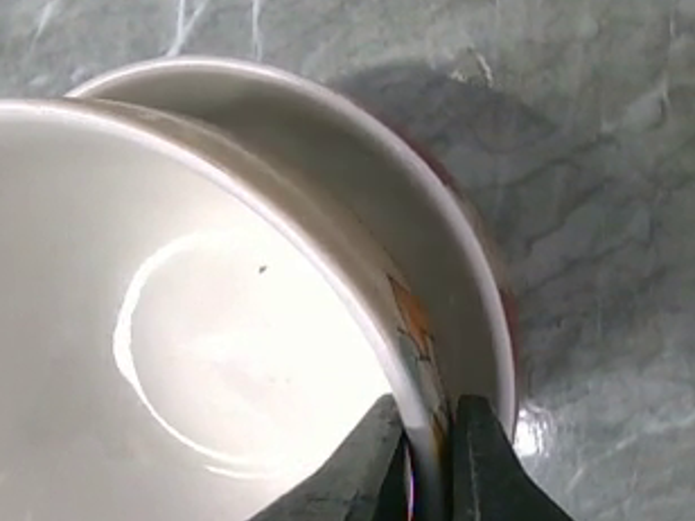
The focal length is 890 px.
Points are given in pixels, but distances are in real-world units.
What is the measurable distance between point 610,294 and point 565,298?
1.1 cm

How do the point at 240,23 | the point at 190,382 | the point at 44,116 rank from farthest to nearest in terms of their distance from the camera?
the point at 240,23 → the point at 190,382 → the point at 44,116

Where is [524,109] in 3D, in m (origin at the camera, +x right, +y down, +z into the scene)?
(0.041, -0.035, 0.203)

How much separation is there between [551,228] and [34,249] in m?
0.110

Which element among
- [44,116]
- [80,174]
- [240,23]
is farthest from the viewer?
[240,23]

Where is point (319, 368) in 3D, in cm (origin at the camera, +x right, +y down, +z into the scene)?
(-0.6, 2.3, 18.5)

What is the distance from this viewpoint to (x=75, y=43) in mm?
243

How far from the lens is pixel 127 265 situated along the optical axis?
18.8 cm

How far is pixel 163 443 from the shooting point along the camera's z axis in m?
0.198

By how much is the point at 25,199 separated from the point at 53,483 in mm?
60

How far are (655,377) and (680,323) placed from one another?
0.047 ft

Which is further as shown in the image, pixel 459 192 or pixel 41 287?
pixel 459 192

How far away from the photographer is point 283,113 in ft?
0.555

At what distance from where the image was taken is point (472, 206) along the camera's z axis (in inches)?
8.22

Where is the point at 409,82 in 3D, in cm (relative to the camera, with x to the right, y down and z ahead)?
(1.5, -4.2, 21.2)

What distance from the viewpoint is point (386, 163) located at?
0.167 meters

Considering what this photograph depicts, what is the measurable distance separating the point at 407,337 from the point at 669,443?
4.19 inches

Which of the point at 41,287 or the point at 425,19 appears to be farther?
the point at 425,19

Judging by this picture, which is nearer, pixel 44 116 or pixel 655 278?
pixel 44 116

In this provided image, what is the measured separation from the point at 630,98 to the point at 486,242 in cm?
4.6

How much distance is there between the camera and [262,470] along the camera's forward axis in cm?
19.8

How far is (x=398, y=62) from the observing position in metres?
0.212

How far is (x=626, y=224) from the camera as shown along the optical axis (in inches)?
7.82
